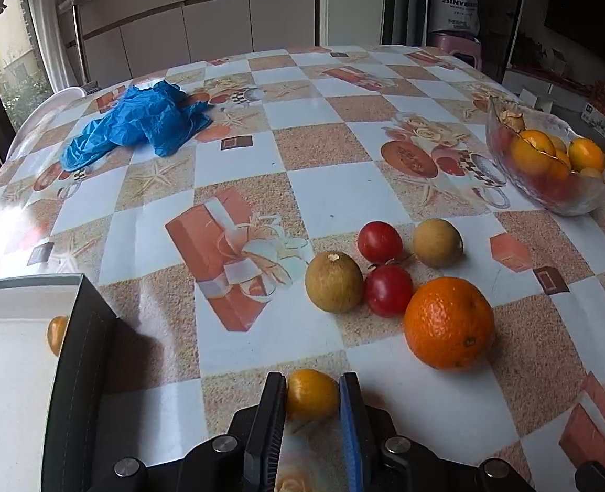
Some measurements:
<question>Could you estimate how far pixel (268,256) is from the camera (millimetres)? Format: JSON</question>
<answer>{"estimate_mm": 170}</answer>
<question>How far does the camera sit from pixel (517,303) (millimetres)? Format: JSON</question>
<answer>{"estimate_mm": 146}</answer>
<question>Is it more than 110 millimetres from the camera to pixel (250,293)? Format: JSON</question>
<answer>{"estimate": true}</answer>
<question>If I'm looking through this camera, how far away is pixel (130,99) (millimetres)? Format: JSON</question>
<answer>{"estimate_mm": 271}</answer>
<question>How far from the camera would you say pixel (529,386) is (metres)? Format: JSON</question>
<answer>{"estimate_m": 0.114}</answer>
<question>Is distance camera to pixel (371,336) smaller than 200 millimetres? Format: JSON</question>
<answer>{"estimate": true}</answer>
